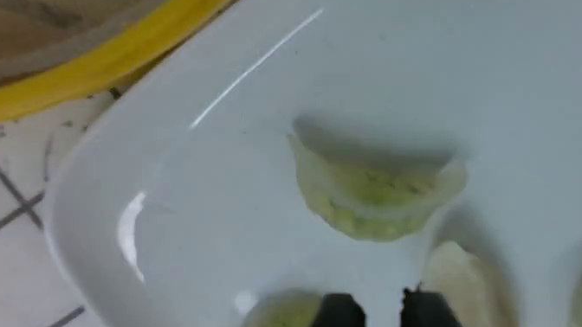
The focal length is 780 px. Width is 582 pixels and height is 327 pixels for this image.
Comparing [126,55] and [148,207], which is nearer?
[126,55]

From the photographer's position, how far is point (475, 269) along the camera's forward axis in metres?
0.251

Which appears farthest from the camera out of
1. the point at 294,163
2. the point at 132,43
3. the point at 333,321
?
the point at 294,163

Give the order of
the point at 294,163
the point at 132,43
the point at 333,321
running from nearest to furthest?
the point at 333,321, the point at 132,43, the point at 294,163

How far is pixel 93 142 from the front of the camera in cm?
24.1

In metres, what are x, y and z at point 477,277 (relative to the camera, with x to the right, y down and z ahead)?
(0.061, 0.037, 0.251)

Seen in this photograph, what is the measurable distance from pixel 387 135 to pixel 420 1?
44 millimetres

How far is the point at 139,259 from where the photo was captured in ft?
0.868

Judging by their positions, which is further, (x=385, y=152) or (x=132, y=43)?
(x=385, y=152)

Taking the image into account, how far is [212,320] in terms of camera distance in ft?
0.878

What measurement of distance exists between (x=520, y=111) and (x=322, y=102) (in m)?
0.066

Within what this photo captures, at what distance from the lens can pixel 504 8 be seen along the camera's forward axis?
9.62 inches

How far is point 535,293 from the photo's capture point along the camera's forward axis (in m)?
0.264

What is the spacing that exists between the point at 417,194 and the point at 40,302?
132mm

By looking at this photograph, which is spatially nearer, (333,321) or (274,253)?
(333,321)

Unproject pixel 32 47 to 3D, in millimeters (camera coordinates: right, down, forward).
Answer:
(-74, -34, 234)

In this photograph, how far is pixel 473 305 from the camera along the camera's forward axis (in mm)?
251

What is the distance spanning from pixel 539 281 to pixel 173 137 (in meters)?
0.132

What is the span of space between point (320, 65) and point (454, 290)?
8.6 cm

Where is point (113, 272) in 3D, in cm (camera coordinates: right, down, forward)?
(-5.9, 3.6, 26.9)

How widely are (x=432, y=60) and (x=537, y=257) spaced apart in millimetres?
77

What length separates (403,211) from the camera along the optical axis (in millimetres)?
250

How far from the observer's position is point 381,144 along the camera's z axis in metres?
0.253
